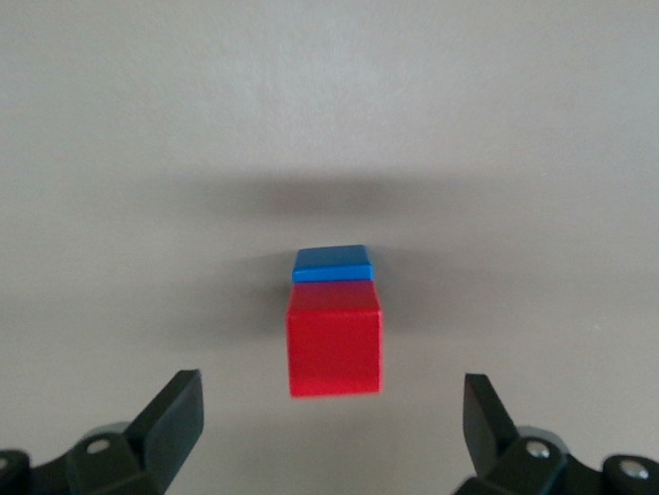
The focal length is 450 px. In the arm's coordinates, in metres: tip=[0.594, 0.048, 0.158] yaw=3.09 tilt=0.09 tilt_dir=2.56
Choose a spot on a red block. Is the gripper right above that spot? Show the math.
Red block: at (334, 337)
Where the gripper would land: (334, 317)
Gap right in the picture ≈ 0.000 m
Gap up in the picture ≈ -0.011 m
Picture right, in the arm's axes = (cos(yaw), sin(yaw)) = (cos(3.09), sin(3.09)) = (-0.999, 0.052)
Picture up, in the arm's axes = (-sin(yaw), cos(yaw)) = (-0.052, -0.999)
Move = gap right × picture right + gap up × picture up = 0.000 × (-0.999, 0.052) + (-0.011) × (-0.052, -0.999) = (0.001, 0.011) m
New position = tip + move = (0.594, 0.048) + (0.001, 0.011) = (0.595, 0.059) m
Length of the move = √(0.001² + 0.011²) = 0.011 m
Lined up (within 0.02 m)? 0.011 < 0.02, so yes
